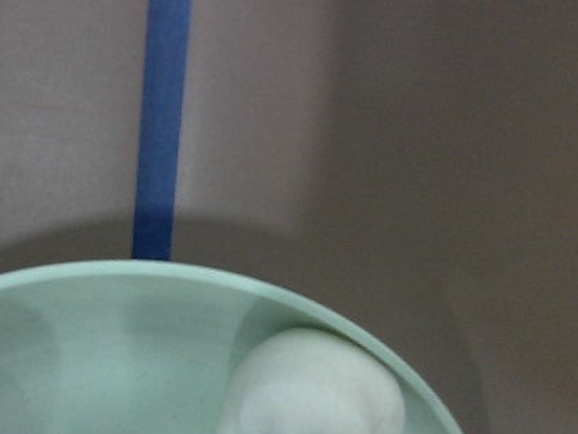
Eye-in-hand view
1. Give me the difference in range between point column 374, row 265 and point column 282, row 297, the first being farther. (Unit: inches)
Along the optical axis, point column 374, row 265 lies beyond point column 282, row 297 by 1.1 in.
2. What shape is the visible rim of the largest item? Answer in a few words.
Curved, like a circular arc
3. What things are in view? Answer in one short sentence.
A pale green bowl, a white rounded object inside it, and a blue strip on a greyish-brown surface are in view.
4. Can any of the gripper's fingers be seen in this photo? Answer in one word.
No
